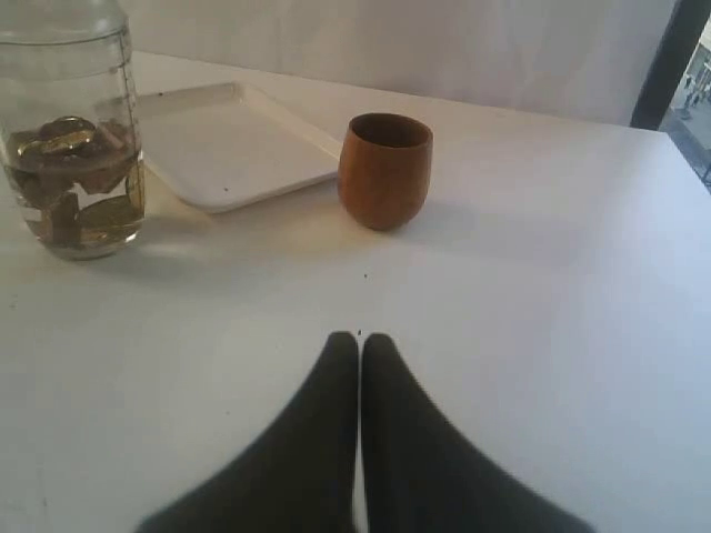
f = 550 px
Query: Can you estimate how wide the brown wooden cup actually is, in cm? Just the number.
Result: 7.1
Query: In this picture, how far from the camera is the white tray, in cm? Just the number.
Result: 53.7
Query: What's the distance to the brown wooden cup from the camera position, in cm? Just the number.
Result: 39.5
